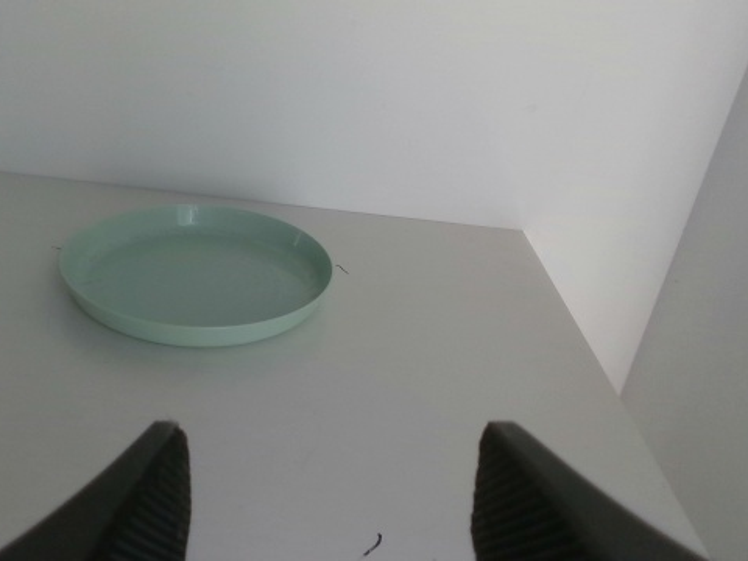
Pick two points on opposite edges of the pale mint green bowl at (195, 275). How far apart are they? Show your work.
Physical span ≈ 17.9 cm
Opposite edges: (59, 266), (328, 284)
Span in the image = sqrt((328 - 59)^2 + (284 - 266)^2) = 270 px
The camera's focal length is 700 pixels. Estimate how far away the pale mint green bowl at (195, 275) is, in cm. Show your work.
Depth = focal length * physical span / span in the image = 700 * 17.9 / 270 = 46.4 cm
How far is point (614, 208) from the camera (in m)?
0.638
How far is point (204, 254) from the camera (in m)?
0.528
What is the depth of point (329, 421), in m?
0.375
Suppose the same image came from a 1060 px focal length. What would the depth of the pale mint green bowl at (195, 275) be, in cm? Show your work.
Depth = focal length * physical span / span in the image = 1060 * 17.9 / 270 = 70.3 cm
